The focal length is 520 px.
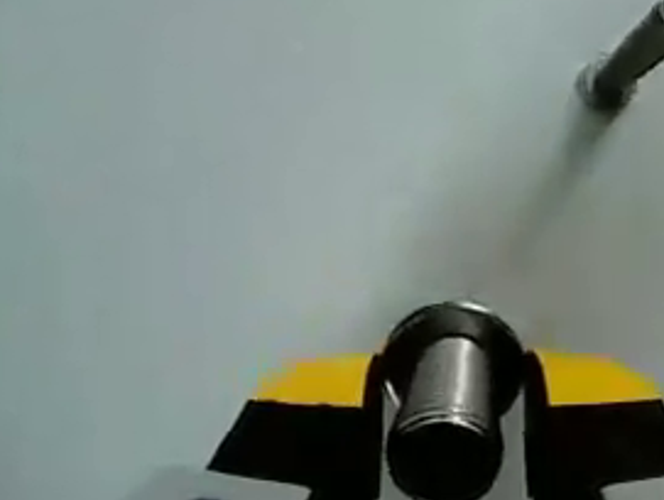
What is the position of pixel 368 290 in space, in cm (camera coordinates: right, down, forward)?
(1.1, 1.2, 15.7)

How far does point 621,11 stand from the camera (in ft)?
0.424

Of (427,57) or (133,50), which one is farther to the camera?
(133,50)

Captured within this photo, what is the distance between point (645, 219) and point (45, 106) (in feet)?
0.745

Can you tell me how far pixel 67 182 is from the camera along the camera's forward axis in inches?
7.35

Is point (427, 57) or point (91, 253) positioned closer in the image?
point (427, 57)

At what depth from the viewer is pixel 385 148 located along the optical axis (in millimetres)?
152

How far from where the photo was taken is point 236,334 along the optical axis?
0.170m

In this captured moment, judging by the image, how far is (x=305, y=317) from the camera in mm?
163

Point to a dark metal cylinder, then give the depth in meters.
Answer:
(447, 400), 0.092 meters

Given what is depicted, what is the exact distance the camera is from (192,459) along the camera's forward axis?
0.180 metres

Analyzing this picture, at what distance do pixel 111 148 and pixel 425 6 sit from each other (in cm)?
12.4

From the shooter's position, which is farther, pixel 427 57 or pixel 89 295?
pixel 89 295

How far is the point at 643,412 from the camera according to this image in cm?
7.9

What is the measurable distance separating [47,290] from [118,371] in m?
0.045

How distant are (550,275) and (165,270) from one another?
126 mm

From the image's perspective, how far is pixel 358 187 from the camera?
15.5cm

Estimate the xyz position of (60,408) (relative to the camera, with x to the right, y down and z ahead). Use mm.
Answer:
(-120, 75, 198)
